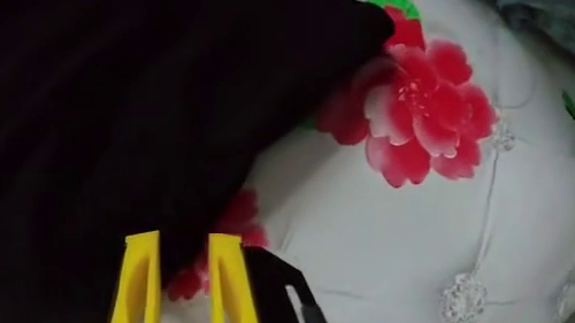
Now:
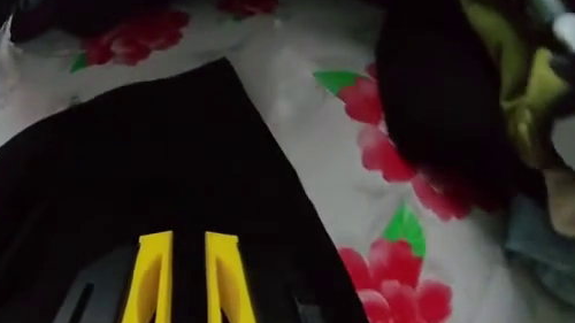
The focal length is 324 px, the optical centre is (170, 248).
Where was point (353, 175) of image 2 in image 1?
out of view
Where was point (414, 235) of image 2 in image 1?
[400, 0]
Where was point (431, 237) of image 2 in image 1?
[419, 1]
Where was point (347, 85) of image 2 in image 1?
out of view
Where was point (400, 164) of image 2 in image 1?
out of view
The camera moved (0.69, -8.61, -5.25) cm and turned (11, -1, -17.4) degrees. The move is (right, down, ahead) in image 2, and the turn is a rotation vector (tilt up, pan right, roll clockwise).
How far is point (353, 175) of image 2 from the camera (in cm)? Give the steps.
Match in image 1: out of view, so can't triangulate
Depth ≈ 28.0 cm
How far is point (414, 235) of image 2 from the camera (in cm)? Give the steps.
Match in image 1: (400, 0)
Lens distortion: too large to triangulate
Depth ≈ 25.2 cm
